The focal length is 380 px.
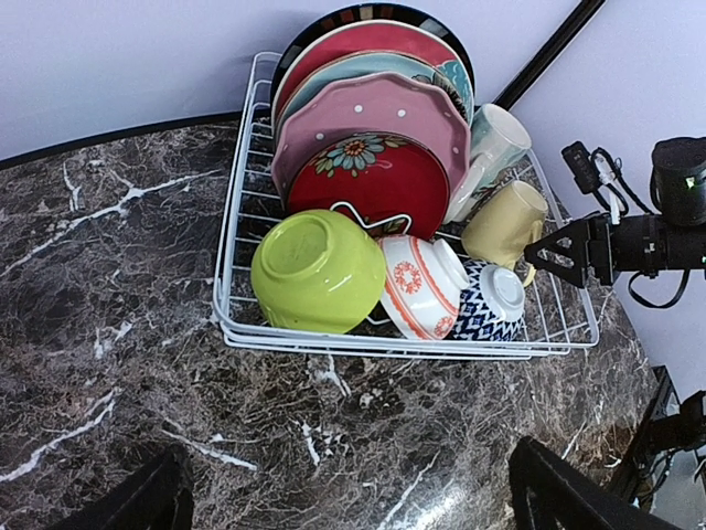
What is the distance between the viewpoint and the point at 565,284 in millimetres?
569

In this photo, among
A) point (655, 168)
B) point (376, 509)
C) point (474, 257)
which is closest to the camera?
point (655, 168)

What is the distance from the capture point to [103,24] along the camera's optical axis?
268mm

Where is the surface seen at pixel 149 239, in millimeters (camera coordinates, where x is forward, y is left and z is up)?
(338, 190, 27)

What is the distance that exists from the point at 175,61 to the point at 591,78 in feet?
2.559

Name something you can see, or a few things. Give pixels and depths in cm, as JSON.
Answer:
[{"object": "lime bowl", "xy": [318, 272], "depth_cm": 26.3}]

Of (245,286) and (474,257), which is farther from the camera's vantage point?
(474,257)

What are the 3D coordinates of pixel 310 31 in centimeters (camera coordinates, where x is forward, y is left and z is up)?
(30.4, 3.0, 21.7)

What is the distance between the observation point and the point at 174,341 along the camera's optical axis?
0.306 m

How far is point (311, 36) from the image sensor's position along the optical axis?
1.004 feet

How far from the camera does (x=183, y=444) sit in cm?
26.9

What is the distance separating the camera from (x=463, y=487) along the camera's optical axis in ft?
1.114

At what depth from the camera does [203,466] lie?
0.875 feet

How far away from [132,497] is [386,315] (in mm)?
251

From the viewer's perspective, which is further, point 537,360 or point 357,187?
point 537,360

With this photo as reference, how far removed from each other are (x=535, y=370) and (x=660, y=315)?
459 millimetres

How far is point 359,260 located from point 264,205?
0.173 m

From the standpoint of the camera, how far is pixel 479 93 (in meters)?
0.746
